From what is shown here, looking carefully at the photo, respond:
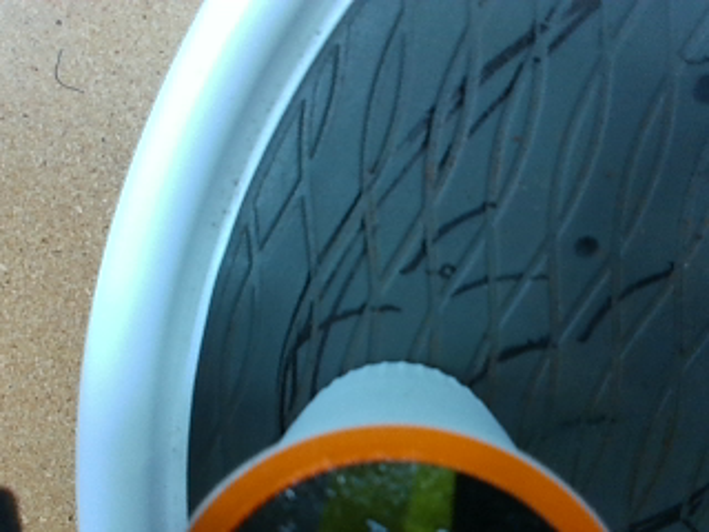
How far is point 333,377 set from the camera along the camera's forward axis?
0.11 m

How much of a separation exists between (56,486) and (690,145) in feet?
1.03

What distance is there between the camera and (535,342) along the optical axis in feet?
0.36

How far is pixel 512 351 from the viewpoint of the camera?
110mm

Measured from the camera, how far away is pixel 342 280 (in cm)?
11.0

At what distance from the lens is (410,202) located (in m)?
0.11

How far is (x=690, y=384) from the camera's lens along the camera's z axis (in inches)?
4.28

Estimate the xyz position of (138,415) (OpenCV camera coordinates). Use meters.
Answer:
(-0.036, 0.024, 0.109)

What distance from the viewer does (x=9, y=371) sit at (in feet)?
1.02

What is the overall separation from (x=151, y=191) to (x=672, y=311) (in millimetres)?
82

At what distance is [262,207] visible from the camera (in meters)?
0.11

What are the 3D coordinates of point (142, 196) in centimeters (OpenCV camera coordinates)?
(-3.3, -1.0, 10.0)

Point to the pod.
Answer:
(399, 455)

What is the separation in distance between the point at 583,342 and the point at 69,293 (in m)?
0.25

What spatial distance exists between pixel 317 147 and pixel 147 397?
0.05 meters
